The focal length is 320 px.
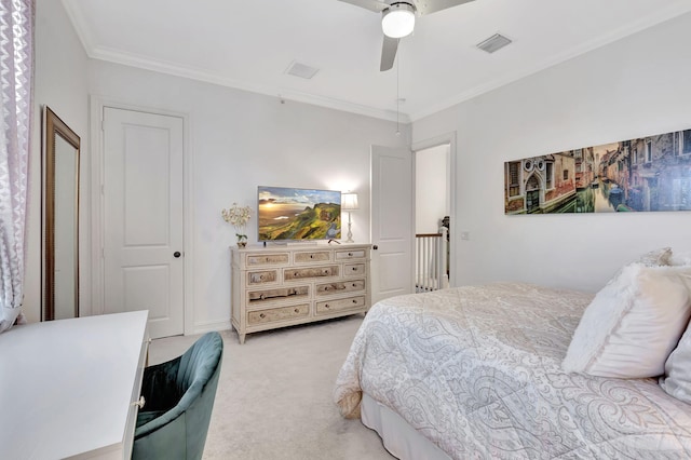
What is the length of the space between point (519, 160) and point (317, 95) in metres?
2.48

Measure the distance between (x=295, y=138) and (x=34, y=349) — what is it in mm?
3274

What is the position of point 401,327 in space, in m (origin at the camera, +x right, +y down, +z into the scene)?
(0.29, 0.51, 1.68)

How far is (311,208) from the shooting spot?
157 inches

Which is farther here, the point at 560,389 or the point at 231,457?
the point at 231,457

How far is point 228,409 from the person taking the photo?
208cm

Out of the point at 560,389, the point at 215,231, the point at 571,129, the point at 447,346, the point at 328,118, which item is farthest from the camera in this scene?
the point at 328,118

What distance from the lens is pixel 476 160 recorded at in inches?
152

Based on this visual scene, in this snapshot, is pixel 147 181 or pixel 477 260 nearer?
pixel 147 181

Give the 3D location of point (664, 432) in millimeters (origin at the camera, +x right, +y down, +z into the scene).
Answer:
(816, 518, 819)

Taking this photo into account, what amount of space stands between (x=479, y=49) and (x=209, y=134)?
2855 millimetres

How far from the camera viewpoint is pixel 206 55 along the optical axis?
309 centimetres

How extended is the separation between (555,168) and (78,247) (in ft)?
14.1

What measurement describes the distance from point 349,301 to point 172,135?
2677 mm

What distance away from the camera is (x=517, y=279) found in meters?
3.41

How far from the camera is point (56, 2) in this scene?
2.13m

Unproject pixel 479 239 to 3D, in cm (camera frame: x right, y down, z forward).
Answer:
(160, 11, 381)

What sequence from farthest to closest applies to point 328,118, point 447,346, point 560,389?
1. point 328,118
2. point 447,346
3. point 560,389

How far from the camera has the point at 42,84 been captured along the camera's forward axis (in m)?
1.87

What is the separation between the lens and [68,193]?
234 cm

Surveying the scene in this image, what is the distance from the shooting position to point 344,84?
12.2 ft

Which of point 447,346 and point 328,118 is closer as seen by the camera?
point 447,346

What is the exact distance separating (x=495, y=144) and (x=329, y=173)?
2.02 m
